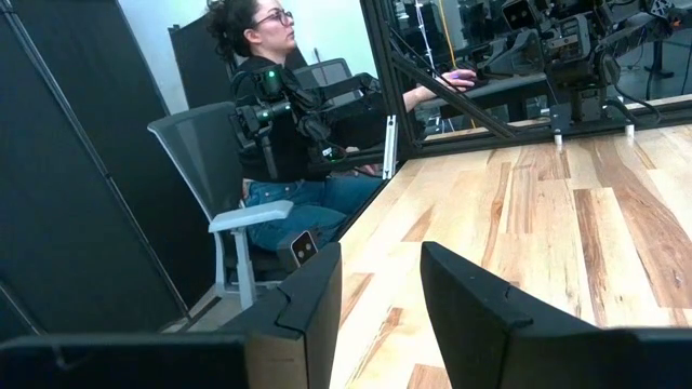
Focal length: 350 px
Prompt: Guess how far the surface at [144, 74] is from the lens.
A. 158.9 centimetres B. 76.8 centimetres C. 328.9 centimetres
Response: A. 158.9 centimetres

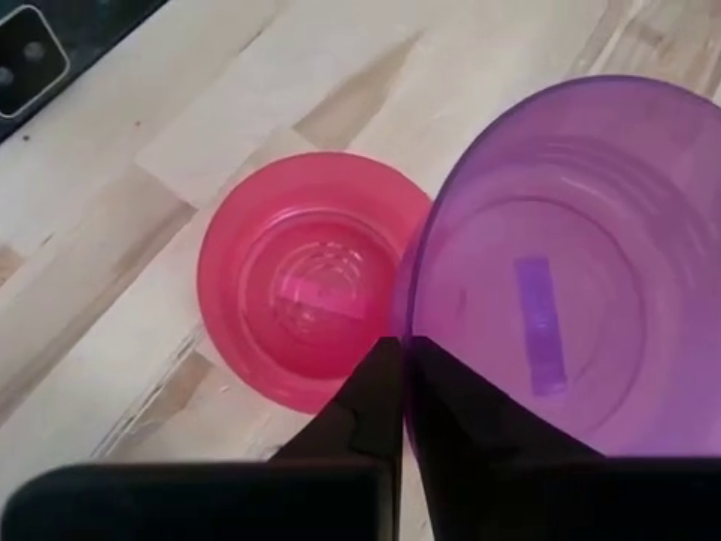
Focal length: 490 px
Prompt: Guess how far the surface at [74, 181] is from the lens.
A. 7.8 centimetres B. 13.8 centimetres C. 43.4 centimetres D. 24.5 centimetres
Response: D. 24.5 centimetres

